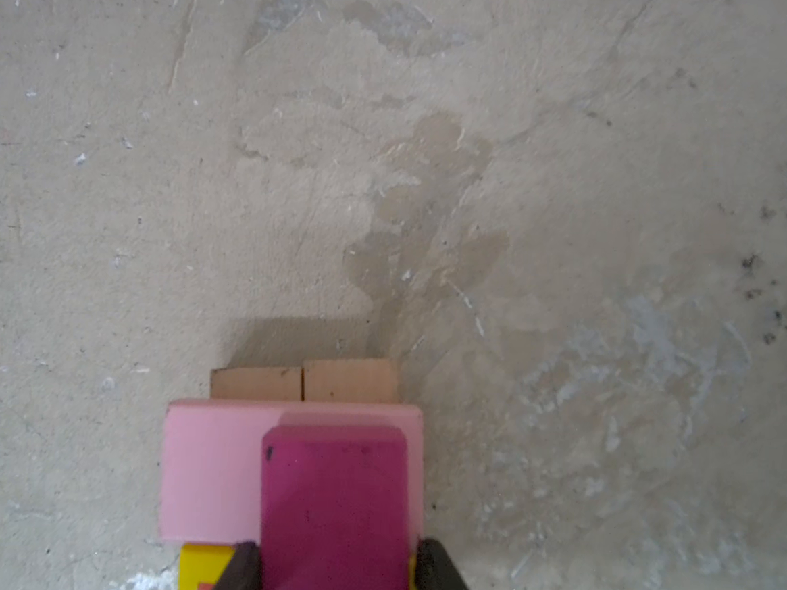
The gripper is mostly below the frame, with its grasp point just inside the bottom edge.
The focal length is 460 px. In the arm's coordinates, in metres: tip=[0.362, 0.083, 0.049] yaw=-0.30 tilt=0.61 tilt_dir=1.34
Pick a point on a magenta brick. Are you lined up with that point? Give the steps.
Magenta brick: at (334, 581)
Going straight down, the gripper lands at: (330, 570)
Error right in the image ~ 0.000 m
Error up in the image ~ 0.002 m
Image right, in the arm's axes = (cos(yaw), sin(yaw)) = (cos(-0.30), sin(-0.30)) = (0.955, -0.296)
Image up, in the arm's axes = (-sin(yaw), cos(yaw)) = (0.296, 0.955)
Move = error right * image right + error up * image up = 0.000 * (0.955, -0.296) + 0.002 * (0.296, 0.955) = (0.001, 0.002) m
Goal = tip + move = (0.362, 0.083) + (0.001, 0.002) = (0.363, 0.085) m
Length of the move = sqrt(0.001**2 + 0.002**2) = 0.002 m
Lined up (within 0.02 m)? 0.002 < 0.02, so yes
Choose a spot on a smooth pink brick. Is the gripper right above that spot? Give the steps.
Smooth pink brick: at (210, 475)
Going straight down, the gripper lands at: (330, 570)
Error right in the image ~ -0.028 m
Error up in the image ~ 0.016 m
Image right, in the arm's axes = (cos(yaw), sin(yaw)) = (cos(-0.30), sin(-0.30)) = (0.955, -0.296)
Image up, in the arm's axes = (-sin(yaw), cos(yaw)) = (0.296, 0.955)
Move = error right * image right + error up * image up = -0.028 * (0.955, -0.296) + 0.016 * (0.296, 0.955) = (-0.022, 0.024) m
Goal = tip + move = (0.362, 0.083) + (-0.022, 0.024) = (0.340, 0.107) m
Length of the move = sqrt((-0.022)**2 + 0.024**2) = 0.033 m
Lined up (within 0.02 m)? 0.033 >= 0.02, so no
